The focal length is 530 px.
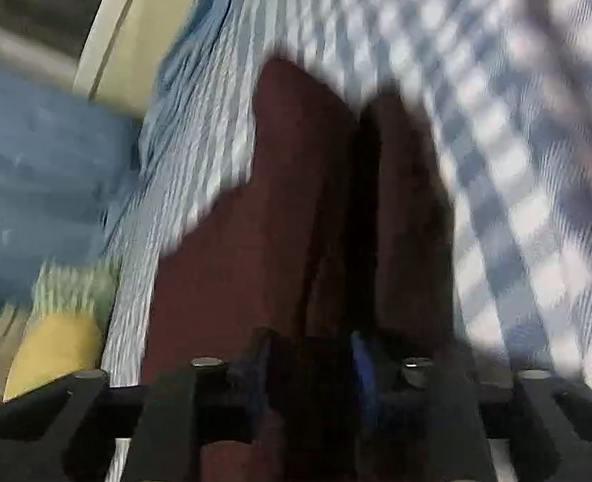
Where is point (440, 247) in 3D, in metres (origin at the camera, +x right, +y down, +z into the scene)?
(0.047, 0.002, 0.171)

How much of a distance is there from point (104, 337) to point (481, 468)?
1.117 m

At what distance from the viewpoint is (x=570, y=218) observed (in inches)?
5.02

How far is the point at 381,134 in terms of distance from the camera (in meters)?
0.197

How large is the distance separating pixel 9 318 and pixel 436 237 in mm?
1966

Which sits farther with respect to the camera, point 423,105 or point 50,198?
point 50,198

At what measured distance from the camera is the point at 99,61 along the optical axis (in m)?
1.320

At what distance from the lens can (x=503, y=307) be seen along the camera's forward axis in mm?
150

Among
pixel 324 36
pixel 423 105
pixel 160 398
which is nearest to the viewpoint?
pixel 160 398

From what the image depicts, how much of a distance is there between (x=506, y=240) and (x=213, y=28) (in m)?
1.115

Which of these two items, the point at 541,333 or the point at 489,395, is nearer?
the point at 489,395

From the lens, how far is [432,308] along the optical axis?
0.519 ft

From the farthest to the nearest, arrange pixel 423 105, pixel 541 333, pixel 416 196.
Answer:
pixel 423 105 → pixel 416 196 → pixel 541 333

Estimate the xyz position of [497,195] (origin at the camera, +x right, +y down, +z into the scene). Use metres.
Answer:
(0.067, -0.015, 0.169)

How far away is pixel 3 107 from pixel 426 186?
4.390 ft

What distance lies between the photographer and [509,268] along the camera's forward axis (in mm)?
153

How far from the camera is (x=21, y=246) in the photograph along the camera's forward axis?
169.5cm

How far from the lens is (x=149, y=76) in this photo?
1.351m

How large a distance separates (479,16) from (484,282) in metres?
0.126

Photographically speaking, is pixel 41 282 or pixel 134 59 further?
pixel 134 59

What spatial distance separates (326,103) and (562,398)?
0.154 meters

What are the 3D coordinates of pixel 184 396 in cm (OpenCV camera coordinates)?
(-1.8, 2.5, 8.2)

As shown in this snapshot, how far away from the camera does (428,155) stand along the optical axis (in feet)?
0.675
